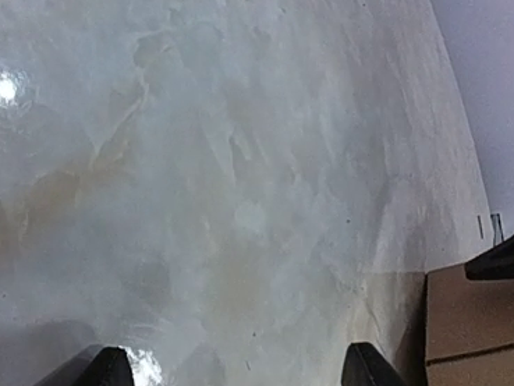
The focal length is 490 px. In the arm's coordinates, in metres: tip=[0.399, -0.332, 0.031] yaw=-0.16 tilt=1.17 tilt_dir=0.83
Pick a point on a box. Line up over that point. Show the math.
Box: pixel (479, 347)
Where the gripper would land: (158, 362)
Offset right in the picture ≈ 0.178 m
Offset up in the picture ≈ -0.011 m (measured in the arm's xy plane; from this camera angle, the point appears above the landing spot)
Picture right, in the arm's axes = (cos(yaw), sin(yaw)) = (cos(-0.16), sin(-0.16)) = (0.987, -0.159)
Picture up, in the arm's axes = (-sin(yaw), cos(yaw)) = (0.159, 0.987)
Move = offset right × picture right + offset up × picture up = 0.178 × (0.987, -0.159) + (-0.011) × (0.159, 0.987) = (0.174, -0.039) m
New position = tip + move = (0.399, -0.332) + (0.174, -0.039) = (0.573, -0.371) m
Length of the move = √(0.174² + (-0.039)²) = 0.178 m
Lined up already (within 0.02 m)? 0.178 ≥ 0.02, so no
